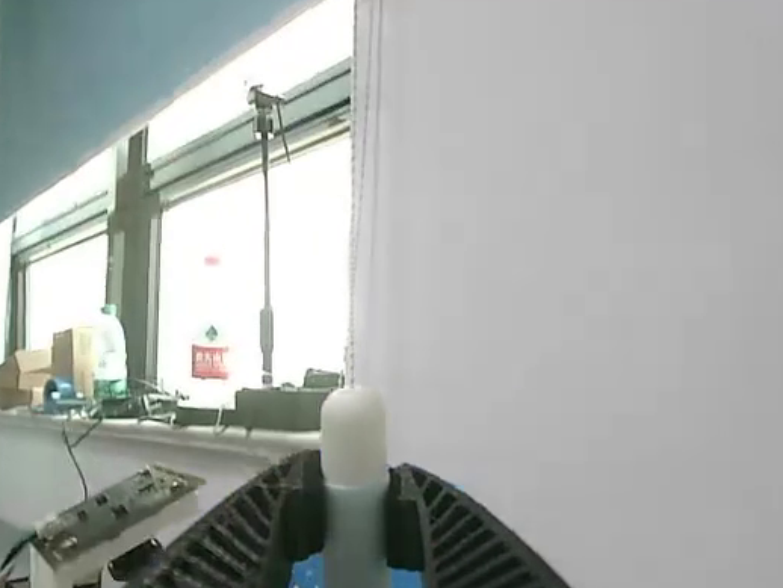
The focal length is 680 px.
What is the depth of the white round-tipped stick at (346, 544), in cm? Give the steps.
Physical size ≈ 1.1 cm
Edges: (324, 545), (384, 543)
Size in pixels = sqrt((384 - 324)^2 + (545 - 543)^2) = 60 px
Distance = focal length * physical size / size in pixels = 680 * 1.1 / 60 = 12.5 cm
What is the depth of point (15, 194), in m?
1.797
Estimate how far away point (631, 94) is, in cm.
55.5
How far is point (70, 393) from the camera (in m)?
1.334
